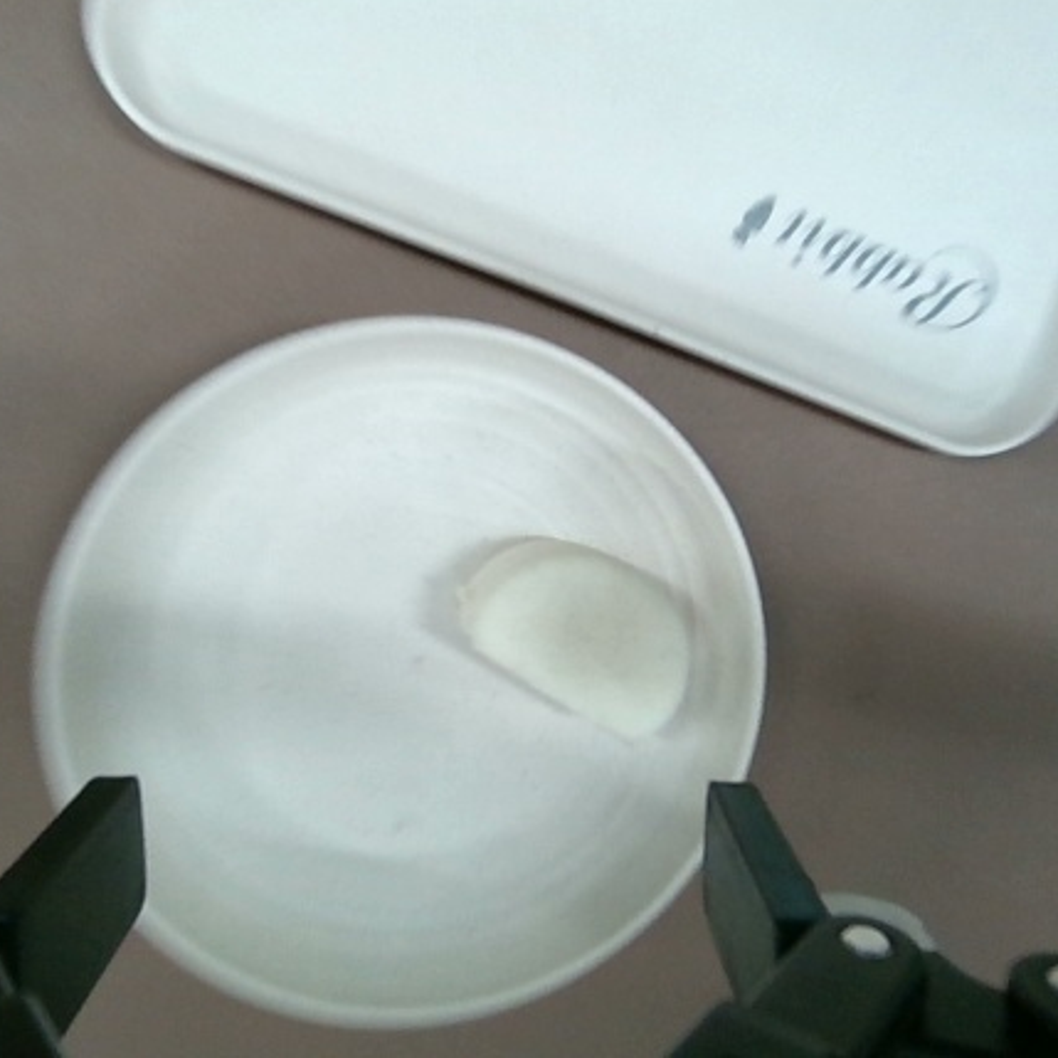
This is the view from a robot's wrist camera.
From where this photo was taken, how far away is the bun? (in centimetres) Number only. Answer: 27.6
how long the bun in real life
(in centimetres) Number only. Answer: 7.2
What does the bun measure across? (in centimetres) Number only. Answer: 4.6
